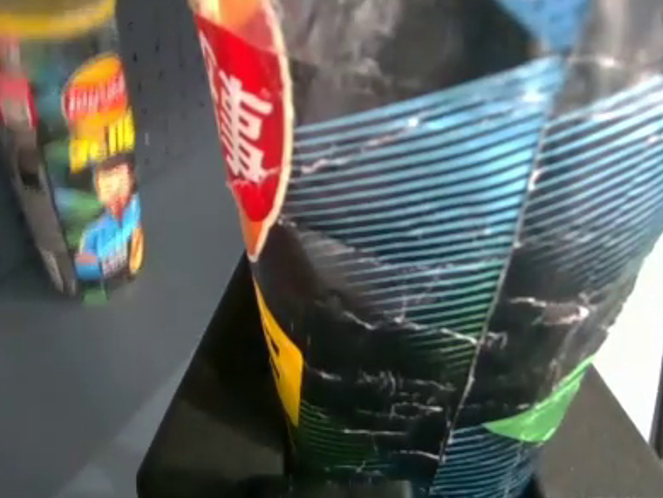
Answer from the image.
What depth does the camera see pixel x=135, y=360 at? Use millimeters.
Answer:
I'd estimate 358 mm.
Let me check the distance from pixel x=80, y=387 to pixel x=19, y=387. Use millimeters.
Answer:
I get 35 mm.
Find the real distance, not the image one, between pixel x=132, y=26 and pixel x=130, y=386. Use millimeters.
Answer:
About 258 mm, straight-line.
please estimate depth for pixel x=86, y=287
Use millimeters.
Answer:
Pixel x=86, y=287 sits about 378 mm away.
